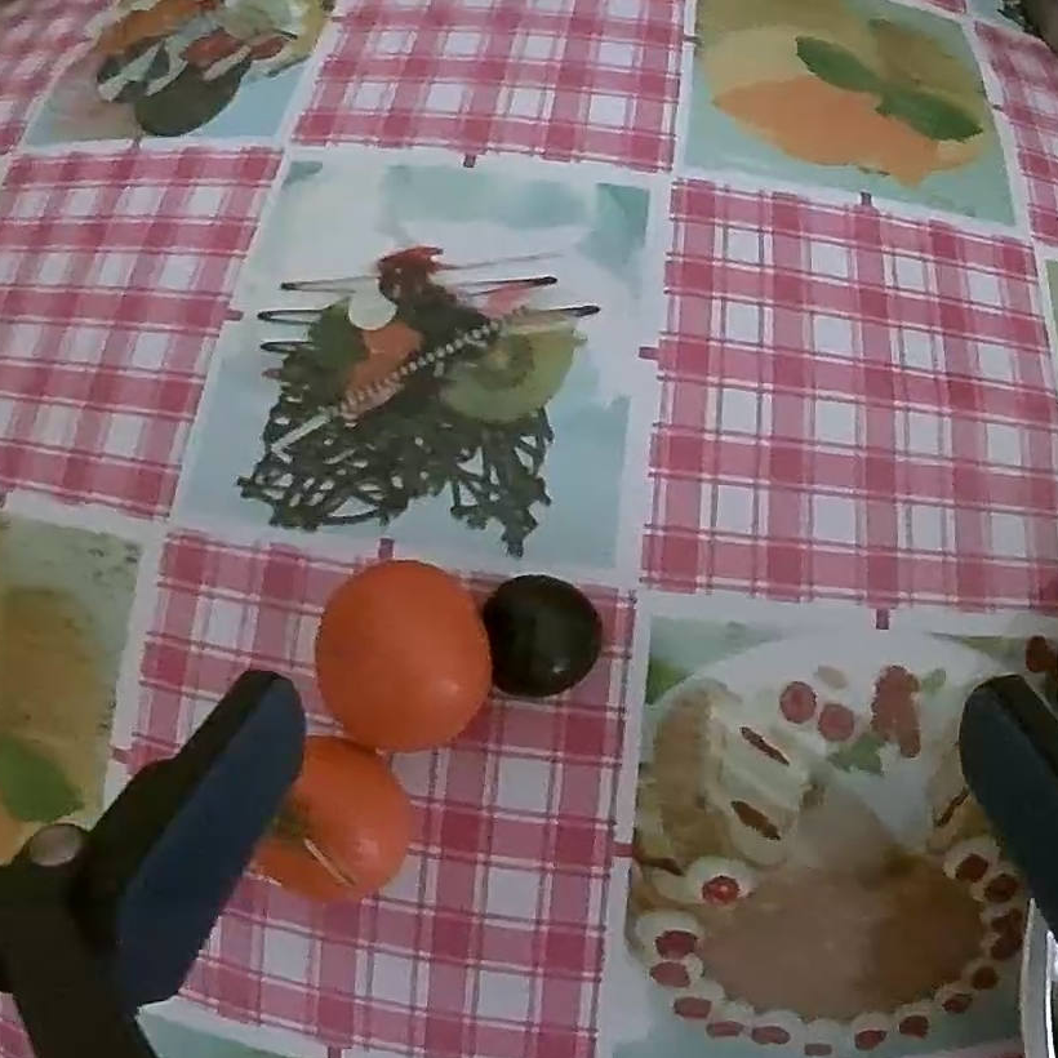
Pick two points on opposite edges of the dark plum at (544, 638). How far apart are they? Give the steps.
Physical span: about 2.7 cm
Edge pixels: (532, 574), (555, 696)
Span in pixels = sqrt((555 - 532)^2 + (696 - 574)^2) = 124 px
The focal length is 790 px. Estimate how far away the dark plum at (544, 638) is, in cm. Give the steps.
Depth = focal length * physical span / span in pixels = 790 * 2.7 / 124 = 17.2 cm
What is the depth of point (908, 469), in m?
0.204
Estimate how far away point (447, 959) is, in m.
0.152
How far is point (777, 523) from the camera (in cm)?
19.6
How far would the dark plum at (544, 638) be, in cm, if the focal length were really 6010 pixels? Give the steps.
Depth = focal length * physical span / span in pixels = 6010 * 2.7 / 124 = 130.9 cm
